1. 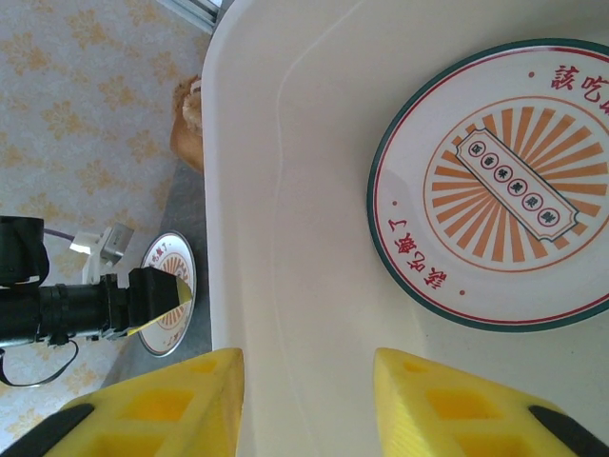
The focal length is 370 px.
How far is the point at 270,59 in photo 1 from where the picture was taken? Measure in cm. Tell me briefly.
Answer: About 23.2 centimeters.
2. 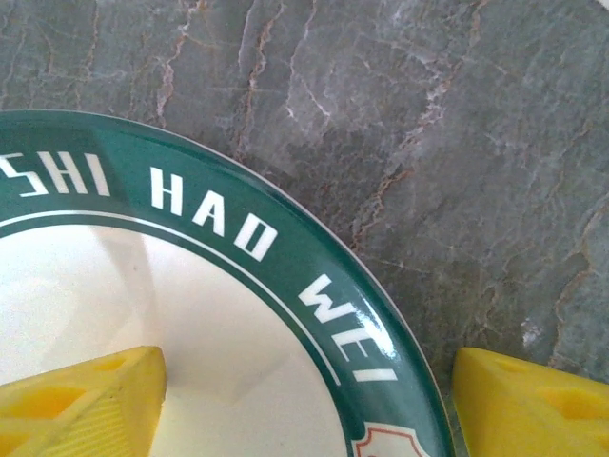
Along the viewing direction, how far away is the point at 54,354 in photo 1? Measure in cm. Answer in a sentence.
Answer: The depth is 61.7 centimeters.
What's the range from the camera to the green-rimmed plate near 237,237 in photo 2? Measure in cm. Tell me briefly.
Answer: About 8.1 centimeters.
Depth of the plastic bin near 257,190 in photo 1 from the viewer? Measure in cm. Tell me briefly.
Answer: 21.1 centimeters.
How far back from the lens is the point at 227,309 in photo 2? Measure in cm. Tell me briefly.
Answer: About 9.0 centimeters.
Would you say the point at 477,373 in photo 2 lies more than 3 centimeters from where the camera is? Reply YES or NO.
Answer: YES
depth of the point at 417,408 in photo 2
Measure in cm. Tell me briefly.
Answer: Around 7.9 centimeters.
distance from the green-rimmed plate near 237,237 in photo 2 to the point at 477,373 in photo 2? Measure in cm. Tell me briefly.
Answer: 6.0 centimeters or so.
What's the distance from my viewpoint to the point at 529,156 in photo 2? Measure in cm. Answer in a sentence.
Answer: It's about 8.5 centimeters away.
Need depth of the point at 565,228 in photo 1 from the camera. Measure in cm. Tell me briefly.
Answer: Maybe 20.6 centimeters.
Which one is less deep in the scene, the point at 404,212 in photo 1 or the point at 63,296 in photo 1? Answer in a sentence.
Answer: The nearer one is the point at 404,212 in photo 1.
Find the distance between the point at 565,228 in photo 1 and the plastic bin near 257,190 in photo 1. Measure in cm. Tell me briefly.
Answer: Just about 17.4 centimeters.
